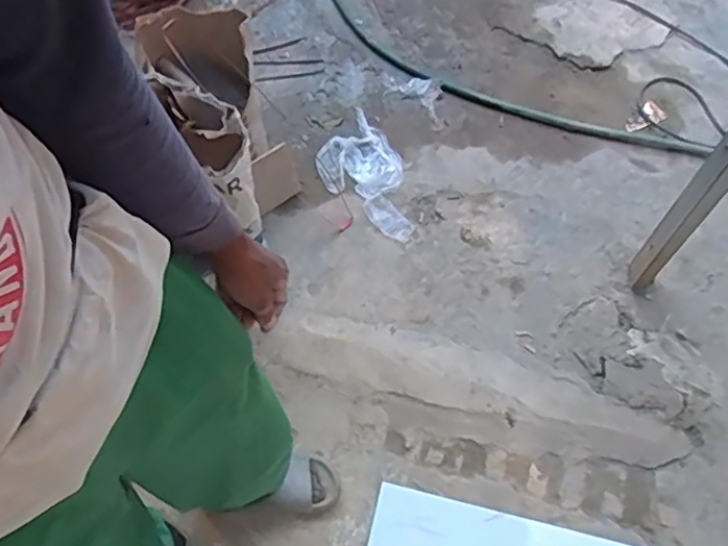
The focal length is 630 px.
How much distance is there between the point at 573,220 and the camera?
5.537 feet

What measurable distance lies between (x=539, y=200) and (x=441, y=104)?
1.330ft

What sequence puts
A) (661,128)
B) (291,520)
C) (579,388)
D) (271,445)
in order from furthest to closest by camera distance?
(661,128), (579,388), (291,520), (271,445)

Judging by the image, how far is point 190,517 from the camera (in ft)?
4.287

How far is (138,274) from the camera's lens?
0.486 m

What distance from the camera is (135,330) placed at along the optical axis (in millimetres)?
496

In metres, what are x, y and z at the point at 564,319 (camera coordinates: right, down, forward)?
(0.481, 0.111, 1.520)

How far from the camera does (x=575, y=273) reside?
62.36 inches

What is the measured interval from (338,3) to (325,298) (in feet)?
3.577

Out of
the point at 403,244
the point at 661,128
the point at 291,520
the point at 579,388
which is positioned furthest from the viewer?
the point at 661,128

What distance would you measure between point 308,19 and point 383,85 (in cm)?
36.8

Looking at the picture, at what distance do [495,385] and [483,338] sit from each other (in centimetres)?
11.8

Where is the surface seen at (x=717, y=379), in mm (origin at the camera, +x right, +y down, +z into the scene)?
(826, 250, 1484)

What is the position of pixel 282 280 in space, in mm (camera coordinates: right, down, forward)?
(-93, 9, 717)

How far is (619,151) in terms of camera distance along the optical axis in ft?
5.888

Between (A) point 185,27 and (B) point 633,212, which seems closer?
(A) point 185,27

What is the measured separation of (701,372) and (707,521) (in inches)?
13.09

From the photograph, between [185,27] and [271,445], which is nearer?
[271,445]

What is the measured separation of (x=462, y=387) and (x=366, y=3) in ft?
4.349

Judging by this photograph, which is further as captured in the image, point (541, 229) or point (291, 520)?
point (541, 229)

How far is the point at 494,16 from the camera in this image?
2.002m

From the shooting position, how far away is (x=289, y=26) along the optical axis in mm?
2009

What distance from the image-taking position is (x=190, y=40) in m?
1.510
